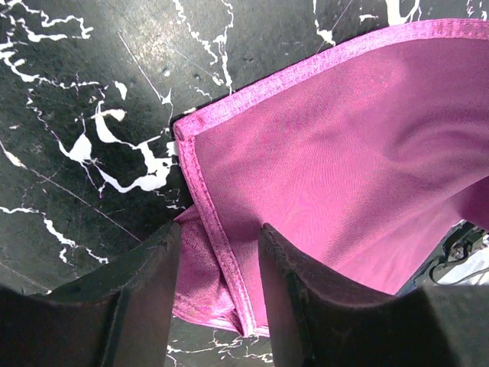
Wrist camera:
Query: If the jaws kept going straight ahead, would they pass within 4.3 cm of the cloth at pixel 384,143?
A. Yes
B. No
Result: B
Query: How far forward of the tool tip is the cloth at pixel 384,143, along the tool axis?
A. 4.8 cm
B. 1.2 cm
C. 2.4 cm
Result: A
